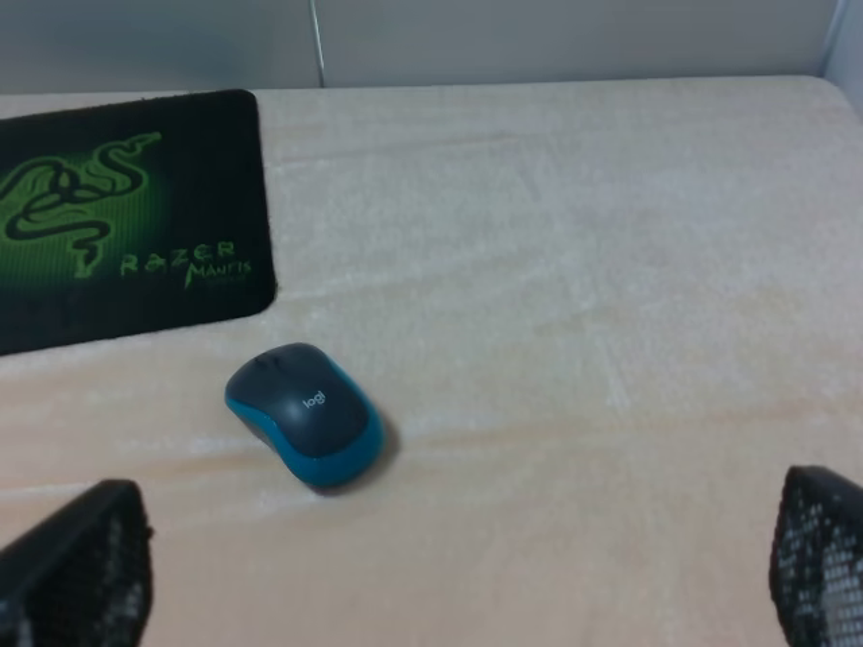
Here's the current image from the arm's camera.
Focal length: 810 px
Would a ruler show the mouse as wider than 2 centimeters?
yes
